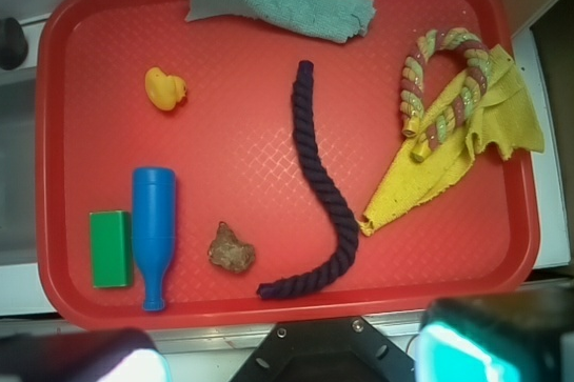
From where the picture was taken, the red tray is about 278 millimetres away.
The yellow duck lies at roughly 263 millimetres from the camera.
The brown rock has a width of 34 millimetres.
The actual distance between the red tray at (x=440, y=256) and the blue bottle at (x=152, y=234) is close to 225 millimetres.
